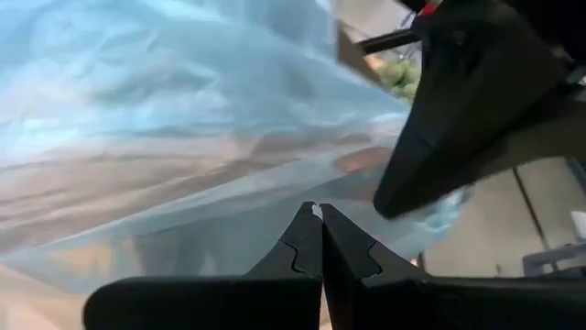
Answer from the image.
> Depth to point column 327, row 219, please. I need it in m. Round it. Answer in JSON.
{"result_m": 0.09}
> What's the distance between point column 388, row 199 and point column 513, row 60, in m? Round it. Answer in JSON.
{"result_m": 0.06}
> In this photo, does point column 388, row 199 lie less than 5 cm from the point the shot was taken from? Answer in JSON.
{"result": false}
